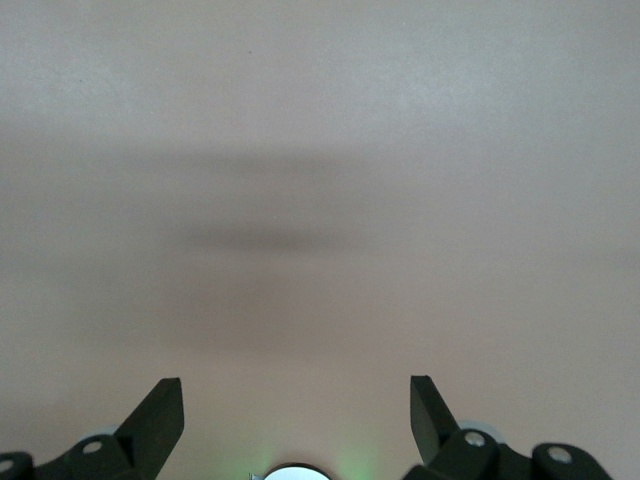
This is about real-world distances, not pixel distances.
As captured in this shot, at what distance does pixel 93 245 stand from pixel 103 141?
0.16 meters

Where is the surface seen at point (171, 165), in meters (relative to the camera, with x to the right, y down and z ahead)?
(-0.211, -0.106, 0.538)

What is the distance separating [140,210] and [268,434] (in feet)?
1.41

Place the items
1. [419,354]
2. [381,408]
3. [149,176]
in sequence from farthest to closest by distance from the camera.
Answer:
[381,408] > [419,354] > [149,176]

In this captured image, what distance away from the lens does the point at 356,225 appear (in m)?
0.54

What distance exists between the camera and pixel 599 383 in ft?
1.90

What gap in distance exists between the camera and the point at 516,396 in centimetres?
60.0

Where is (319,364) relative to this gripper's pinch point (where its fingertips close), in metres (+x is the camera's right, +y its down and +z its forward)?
(0.006, 0.136, 0.452)

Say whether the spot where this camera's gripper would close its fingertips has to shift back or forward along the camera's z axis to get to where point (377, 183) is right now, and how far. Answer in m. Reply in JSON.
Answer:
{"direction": "forward", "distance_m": 0.356}

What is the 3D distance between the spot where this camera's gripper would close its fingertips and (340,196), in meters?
0.39

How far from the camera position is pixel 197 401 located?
0.66 m

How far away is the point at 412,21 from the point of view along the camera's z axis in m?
0.46

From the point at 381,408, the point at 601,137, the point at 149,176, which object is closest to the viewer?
the point at 601,137

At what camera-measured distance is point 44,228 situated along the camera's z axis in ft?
1.93

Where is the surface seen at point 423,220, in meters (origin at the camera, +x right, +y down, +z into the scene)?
(0.138, -0.029, 0.529)

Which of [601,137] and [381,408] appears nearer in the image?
[601,137]

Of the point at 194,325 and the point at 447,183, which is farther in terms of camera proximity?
the point at 194,325

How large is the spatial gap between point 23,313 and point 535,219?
80.7 centimetres

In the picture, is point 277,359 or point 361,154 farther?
point 277,359

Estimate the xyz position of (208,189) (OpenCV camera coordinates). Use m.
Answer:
(-0.161, -0.073, 0.545)

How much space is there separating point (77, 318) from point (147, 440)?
624mm

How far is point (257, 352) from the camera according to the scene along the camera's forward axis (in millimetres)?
620

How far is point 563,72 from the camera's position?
457 millimetres

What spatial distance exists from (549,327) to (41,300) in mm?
795

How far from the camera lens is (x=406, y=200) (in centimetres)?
52.3

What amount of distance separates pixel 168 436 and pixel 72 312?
611 mm

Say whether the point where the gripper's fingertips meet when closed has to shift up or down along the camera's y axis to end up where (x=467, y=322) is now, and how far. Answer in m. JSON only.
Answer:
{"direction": "down", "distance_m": 0.060}
